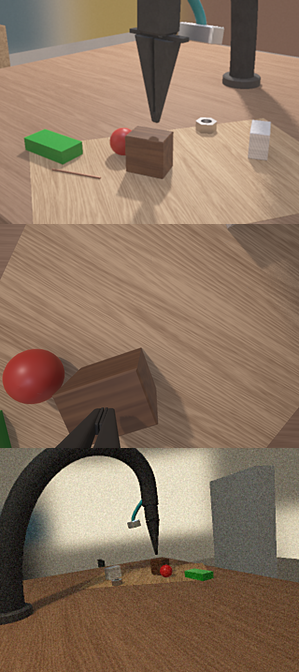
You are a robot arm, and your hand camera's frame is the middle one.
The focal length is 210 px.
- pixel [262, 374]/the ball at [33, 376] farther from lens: Pixel [262, 374].
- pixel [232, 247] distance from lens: 16.5 cm.
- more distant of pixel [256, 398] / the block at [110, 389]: Pixel [256, 398].
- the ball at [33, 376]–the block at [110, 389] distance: 6.0 cm.
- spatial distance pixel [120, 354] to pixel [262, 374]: 12.7 cm.
